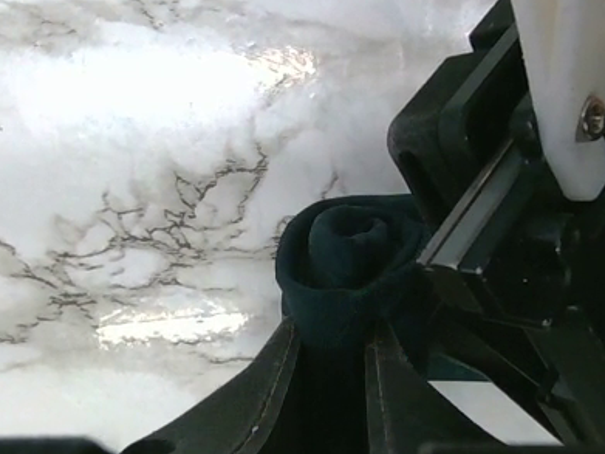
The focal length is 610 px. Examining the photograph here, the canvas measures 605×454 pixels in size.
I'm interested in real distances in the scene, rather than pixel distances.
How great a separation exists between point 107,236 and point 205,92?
58 millimetres

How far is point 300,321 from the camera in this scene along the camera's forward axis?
12.5 cm

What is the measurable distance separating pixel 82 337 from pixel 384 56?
0.457 feet

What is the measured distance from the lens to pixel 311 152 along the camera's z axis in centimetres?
20.1

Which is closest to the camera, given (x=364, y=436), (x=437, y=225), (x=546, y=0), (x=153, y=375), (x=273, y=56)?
(x=546, y=0)

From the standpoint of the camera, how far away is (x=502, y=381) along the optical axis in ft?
0.53

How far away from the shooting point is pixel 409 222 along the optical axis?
163 mm

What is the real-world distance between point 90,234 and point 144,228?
0.02 m

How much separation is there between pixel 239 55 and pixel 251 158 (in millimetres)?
33

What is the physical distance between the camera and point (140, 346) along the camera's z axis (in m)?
0.21

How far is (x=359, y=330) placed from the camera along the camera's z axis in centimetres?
12.6

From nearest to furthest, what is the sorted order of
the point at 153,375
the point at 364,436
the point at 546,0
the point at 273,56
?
the point at 546,0
the point at 364,436
the point at 273,56
the point at 153,375

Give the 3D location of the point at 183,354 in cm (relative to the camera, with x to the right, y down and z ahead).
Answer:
(-4.1, 4.5, 21.5)

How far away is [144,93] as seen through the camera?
0.20 meters

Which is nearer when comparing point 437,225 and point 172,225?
point 437,225

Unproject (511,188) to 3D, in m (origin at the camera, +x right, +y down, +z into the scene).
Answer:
(0.027, -0.005, 0.075)

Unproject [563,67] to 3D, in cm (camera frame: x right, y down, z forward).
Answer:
(3.0, -1.8, 6.8)

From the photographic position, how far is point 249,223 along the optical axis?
0.21 m

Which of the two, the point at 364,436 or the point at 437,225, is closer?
the point at 437,225

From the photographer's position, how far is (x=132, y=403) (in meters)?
0.22

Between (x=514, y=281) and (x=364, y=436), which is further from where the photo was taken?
(x=364, y=436)

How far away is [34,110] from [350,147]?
101mm

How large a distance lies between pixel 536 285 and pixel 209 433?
0.05 m
